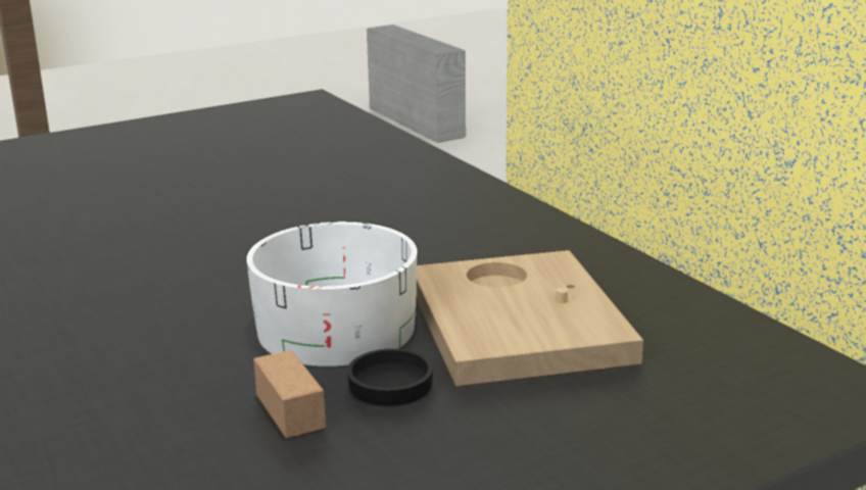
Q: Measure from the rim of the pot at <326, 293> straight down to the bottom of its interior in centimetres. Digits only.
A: 4.8
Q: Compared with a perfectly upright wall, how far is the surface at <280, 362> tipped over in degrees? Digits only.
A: 90
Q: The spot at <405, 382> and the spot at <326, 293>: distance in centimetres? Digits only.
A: 7.0
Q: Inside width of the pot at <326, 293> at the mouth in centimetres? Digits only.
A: 10.1
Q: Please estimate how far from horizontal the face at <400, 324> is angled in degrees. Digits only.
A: 86
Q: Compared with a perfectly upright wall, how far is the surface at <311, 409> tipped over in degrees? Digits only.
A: 0
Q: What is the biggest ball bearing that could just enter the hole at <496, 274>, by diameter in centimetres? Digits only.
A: 4.1
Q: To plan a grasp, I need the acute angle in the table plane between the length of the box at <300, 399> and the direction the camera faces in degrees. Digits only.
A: 25
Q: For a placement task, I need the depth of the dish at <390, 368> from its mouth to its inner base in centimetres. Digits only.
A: 0.8
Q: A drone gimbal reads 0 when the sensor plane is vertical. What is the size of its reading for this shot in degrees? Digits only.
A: 23
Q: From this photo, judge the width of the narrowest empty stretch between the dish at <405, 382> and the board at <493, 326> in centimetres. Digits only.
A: 1.2
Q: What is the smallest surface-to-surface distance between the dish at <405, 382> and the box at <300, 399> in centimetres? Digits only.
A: 2.6
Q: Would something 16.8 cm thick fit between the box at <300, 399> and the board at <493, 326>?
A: No.
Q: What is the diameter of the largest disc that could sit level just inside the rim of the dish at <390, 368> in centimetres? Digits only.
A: 4.5
